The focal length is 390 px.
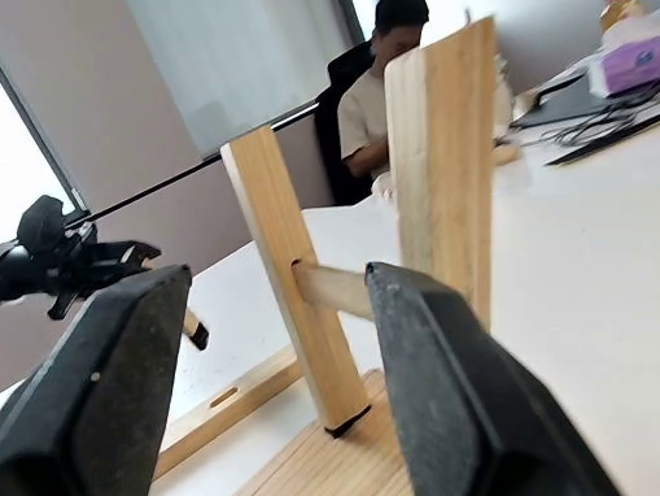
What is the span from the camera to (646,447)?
0.224 metres

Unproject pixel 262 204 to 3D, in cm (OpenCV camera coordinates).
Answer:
(-4.6, -3.0, 26.5)

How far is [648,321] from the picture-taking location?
300mm

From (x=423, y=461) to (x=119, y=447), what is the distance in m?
0.052

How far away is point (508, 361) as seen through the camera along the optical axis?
0.064 meters

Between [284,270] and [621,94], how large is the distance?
0.788 metres

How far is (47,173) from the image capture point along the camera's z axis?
1.332m

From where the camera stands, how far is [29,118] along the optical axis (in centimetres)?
124.6

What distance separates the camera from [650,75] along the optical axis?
0.728 meters

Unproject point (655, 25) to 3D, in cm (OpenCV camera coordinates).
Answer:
(55.8, -38.3, 73.9)

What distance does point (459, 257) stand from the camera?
16.1 cm

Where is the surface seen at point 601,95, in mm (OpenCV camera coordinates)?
(496, -281, 789)

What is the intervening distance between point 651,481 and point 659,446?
22 millimetres

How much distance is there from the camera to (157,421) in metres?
0.076

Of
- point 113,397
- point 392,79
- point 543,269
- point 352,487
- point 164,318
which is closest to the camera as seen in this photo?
point 113,397

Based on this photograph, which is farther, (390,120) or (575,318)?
(575,318)

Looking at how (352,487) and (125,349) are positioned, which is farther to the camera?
(352,487)

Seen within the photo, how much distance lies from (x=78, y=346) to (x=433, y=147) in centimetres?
12.1

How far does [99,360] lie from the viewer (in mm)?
59

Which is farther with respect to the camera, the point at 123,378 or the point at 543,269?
the point at 543,269

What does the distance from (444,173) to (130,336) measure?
0.385 ft

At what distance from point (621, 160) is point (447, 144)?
542 mm

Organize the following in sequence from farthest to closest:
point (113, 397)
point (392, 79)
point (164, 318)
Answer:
1. point (392, 79)
2. point (164, 318)
3. point (113, 397)
